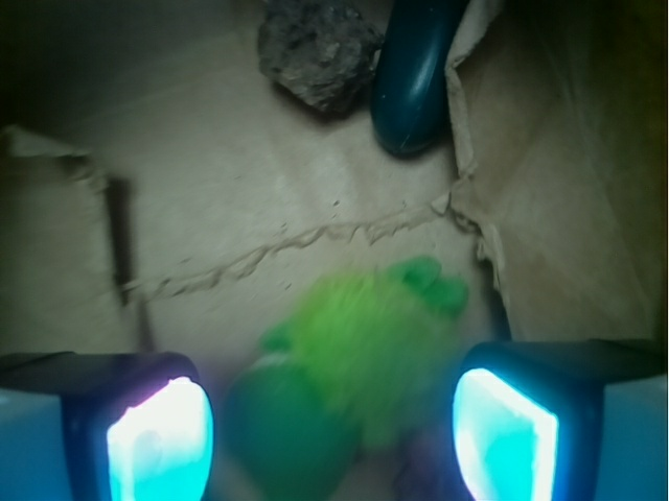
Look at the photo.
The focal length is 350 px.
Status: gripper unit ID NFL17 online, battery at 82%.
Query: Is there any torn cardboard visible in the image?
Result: Yes, there is.
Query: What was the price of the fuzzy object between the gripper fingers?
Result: The price cannot be determined from the photo.
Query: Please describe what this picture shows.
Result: The picture shows a blurry green plush-like object, a rough grey rock-like lump and a smooth dark teal object in what appears to be a cardboard box, with two brightly lit gripper fingers at the lower edge.
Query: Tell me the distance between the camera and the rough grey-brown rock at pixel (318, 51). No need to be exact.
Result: 9 centimetres.
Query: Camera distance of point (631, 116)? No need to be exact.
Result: 10 centimetres.
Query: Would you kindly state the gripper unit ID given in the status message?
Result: The unit ID is NFL17.
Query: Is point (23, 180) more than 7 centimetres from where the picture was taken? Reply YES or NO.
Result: YES.
